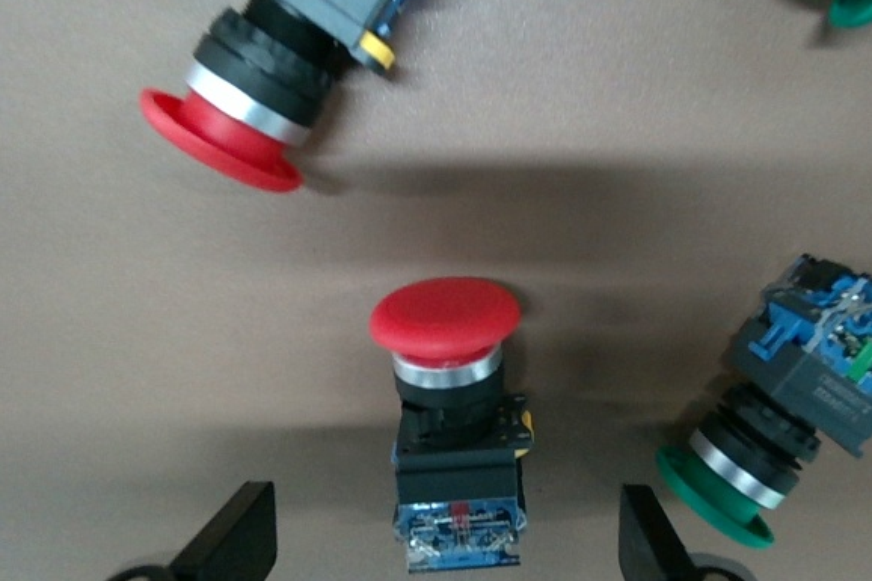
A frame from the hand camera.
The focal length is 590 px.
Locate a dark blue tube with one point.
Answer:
not in view
